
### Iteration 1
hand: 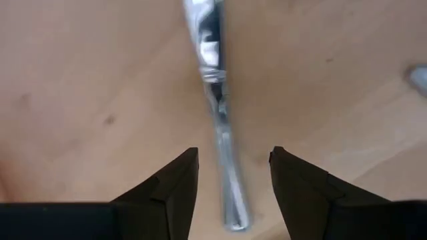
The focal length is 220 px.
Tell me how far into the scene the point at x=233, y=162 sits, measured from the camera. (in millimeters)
The distance between the camera and the point at x=233, y=162 comes out to 138 mm.

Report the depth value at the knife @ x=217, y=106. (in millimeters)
The distance between the lens and the knife @ x=217, y=106 is 124 mm.

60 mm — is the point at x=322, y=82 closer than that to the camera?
No.

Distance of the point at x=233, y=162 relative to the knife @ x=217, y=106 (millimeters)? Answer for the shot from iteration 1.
The distance of the knife @ x=217, y=106 from the point at x=233, y=162 is about 39 mm.


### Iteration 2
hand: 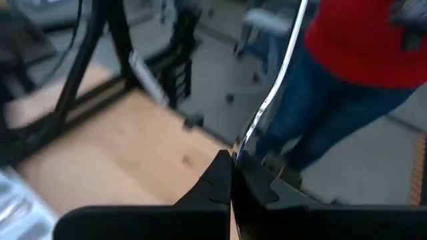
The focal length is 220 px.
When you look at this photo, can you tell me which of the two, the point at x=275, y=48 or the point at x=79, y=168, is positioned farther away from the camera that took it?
Measured from the camera, the farther of the point at x=275, y=48 and the point at x=79, y=168 is the point at x=275, y=48.

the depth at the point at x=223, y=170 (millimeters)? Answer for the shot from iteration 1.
The estimated depth of the point at x=223, y=170 from the camera is 140 mm.


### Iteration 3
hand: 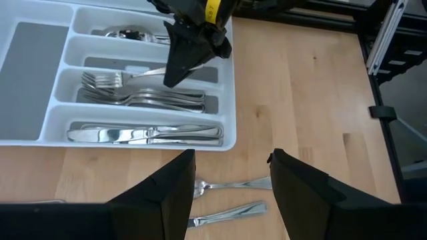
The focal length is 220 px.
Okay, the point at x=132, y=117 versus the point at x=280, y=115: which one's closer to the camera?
Of the point at x=280, y=115 and the point at x=132, y=117, the one nearer the lens is the point at x=132, y=117.

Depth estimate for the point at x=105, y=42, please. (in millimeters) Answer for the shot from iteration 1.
From where the picture was taken, the point at x=105, y=42 is about 114 mm away.

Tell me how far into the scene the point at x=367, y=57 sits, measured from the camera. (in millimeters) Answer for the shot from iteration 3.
The picture puts the point at x=367, y=57 at a depth of 476 mm.


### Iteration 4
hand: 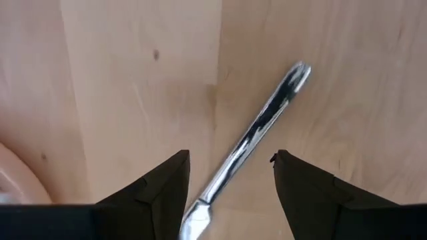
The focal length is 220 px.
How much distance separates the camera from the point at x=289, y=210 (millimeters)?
The range from the camera to the point at x=289, y=210 is 94 mm.

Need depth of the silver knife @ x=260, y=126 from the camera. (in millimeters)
The depth at the silver knife @ x=260, y=126 is 137 mm.

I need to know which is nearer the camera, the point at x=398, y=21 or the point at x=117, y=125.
In the depth comparison of the point at x=398, y=21 and the point at x=117, y=125, the closer one is the point at x=398, y=21.

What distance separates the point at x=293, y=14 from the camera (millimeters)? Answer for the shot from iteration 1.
Relative to the camera, the point at x=293, y=14 sits at a depth of 105 mm.

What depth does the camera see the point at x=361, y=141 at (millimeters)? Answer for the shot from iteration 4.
From the lens, the point at x=361, y=141 is about 136 mm away.

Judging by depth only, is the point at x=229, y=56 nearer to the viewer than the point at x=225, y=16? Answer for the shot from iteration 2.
Yes.

